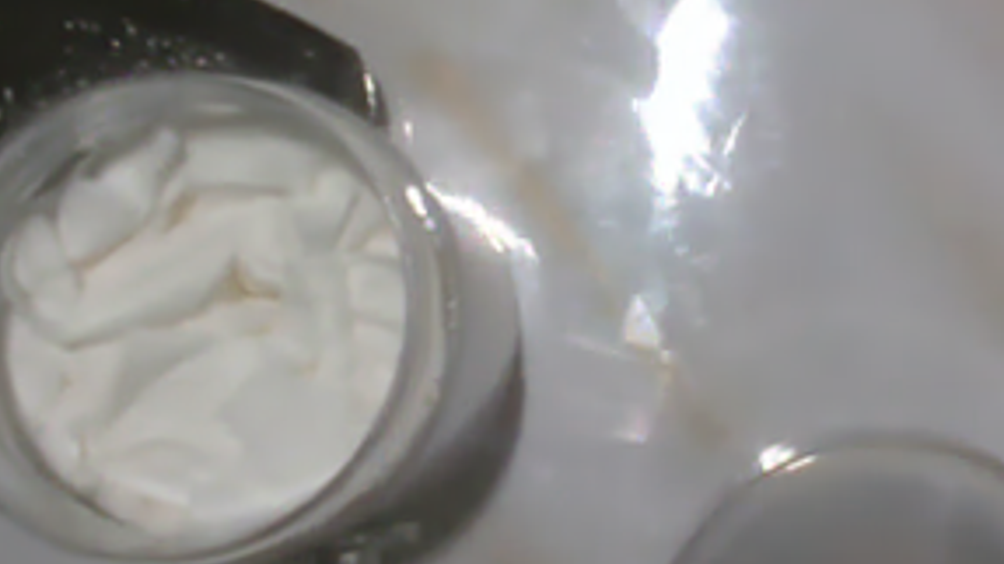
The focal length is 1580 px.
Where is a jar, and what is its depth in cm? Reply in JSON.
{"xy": [449, 397], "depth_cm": 21.6}
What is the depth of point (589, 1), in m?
0.271
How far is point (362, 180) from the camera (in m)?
0.210
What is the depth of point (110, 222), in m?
0.213
